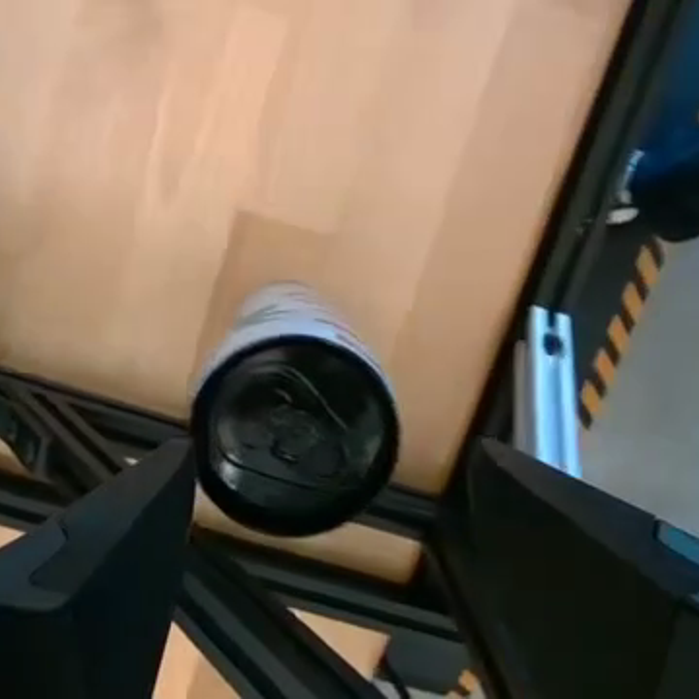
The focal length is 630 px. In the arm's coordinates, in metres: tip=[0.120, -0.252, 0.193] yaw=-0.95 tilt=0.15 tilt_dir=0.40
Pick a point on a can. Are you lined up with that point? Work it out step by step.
Can: at (294, 435)
Spot straight below the gripper: (306, 398)
Offset right in the image ≈ -0.003 m
Offset up in the image ≈ -0.010 m
Image right, in the arm's axes = (cos(yaw), sin(yaw)) = (cos(-0.95), sin(-0.95)) = (0.582, -0.813)
Image up, in the arm's axes = (-sin(yaw), cos(yaw)) = (0.813, 0.582)
Move = offset right * image right + offset up * image up = -0.003 * (0.582, -0.813) + (-0.010) * (0.813, 0.582) = (-0.010, -0.003) m
Goal = tip + move = (0.120, -0.252) + (-0.010, -0.003) = (0.110, -0.255) m
Length of the move = sqrt((-0.010)^2 + (-0.003)^2) = 0.010 m
Lined up (within 0.02 m)? 0.010 < 0.02, so yes
